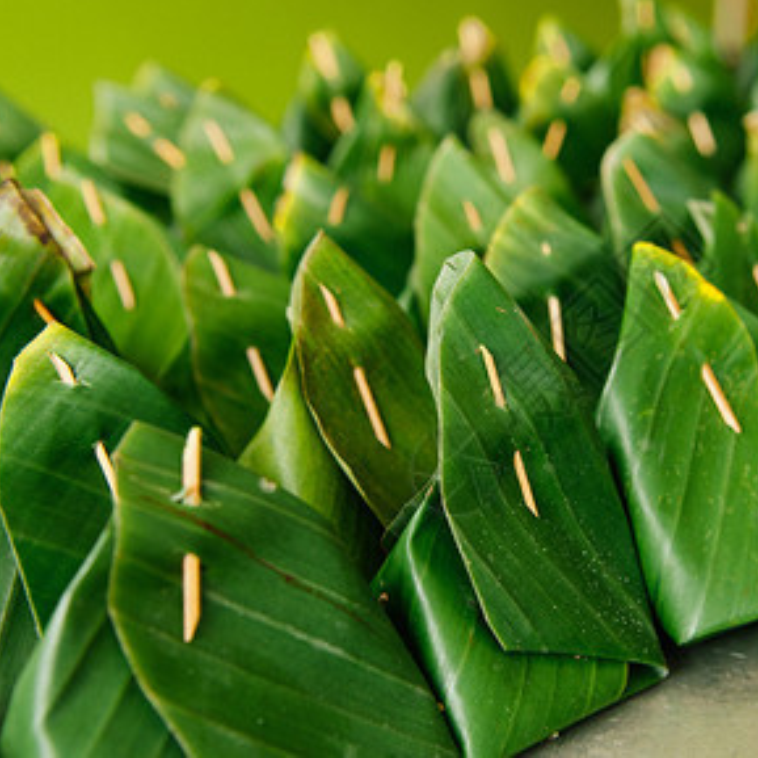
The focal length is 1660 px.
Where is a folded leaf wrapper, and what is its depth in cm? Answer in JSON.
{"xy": [719, 460], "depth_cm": 40.3}
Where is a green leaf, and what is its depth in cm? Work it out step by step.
Position in the image: (528, 481)
Edges: (449, 260), (591, 654)
Apparent span = sqrt((591 - 449)^2 + (654 - 260)^2) = 419 px
Actual span: about 9.6 cm
Distance from the camera = focal length * actual span / apparent span = 1660 * 9.6 / 419 = 38.0 cm
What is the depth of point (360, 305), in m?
0.405
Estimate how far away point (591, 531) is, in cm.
39.6
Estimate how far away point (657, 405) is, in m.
0.405
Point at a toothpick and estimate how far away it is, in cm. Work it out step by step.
Position in the image: (190, 596)
Edges: (190, 641), (192, 554)
Apparent span = sqrt((192 - 190)^2 + (641 - 554)^2) = 87 px
Actual span: about 1.8 cm
Distance from the camera = focal length * actual span / apparent span = 1660 * 1.8 / 87 = 34.3 cm
